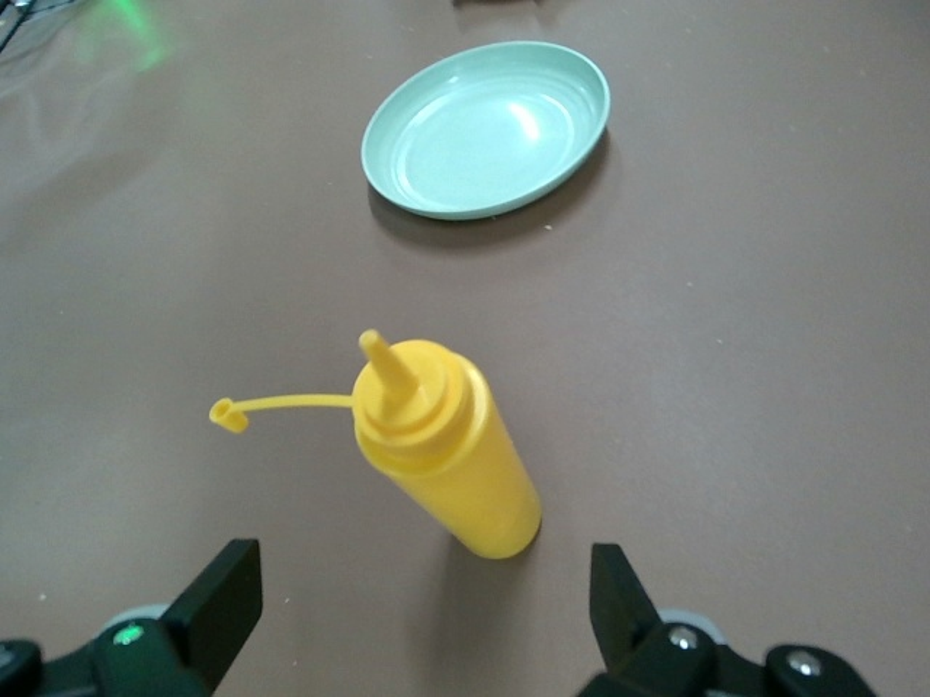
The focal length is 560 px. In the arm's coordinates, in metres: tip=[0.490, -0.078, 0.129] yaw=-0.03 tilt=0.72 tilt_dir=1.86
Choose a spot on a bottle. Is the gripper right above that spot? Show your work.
Bottle: pixel (442, 463)
Spot straight below the gripper: (518, 612)
Error right in the picture ≈ 0.002 m
Error up in the picture ≈ 0.028 m
Picture right, in the arm's axes = (cos(yaw), sin(yaw)) = (cos(-0.03), sin(-0.03)) = (1.000, -0.030)
Picture up, in the arm's axes = (-sin(yaw), cos(yaw)) = (0.030, 1.000)
Move = error right × picture right + error up × picture up = 0.002 × (1.000, -0.030) + 0.028 × (0.030, 1.000) = (0.003, 0.028) m
Goal = tip + move = (0.490, -0.078) + (0.003, 0.028) = (0.493, -0.050) m
Distance to move = √(0.003² + 0.028²) = 0.028 m
Lined up (within 0.02 m)? 0.028 ≥ 0.02, so no
